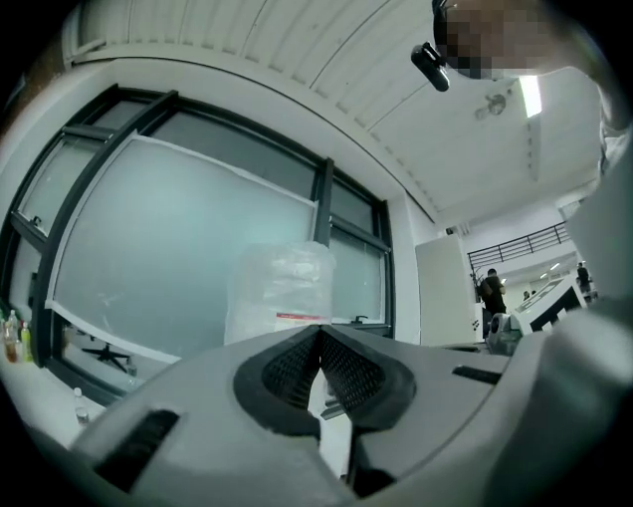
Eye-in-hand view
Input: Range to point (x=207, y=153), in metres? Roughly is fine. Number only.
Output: 0.86
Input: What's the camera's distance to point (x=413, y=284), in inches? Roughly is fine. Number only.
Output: 48
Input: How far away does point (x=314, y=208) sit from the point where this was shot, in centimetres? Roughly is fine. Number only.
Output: 118
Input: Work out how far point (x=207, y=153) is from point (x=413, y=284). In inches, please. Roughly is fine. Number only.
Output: 79
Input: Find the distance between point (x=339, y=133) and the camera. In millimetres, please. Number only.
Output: 1126
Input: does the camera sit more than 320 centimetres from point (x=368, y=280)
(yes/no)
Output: no
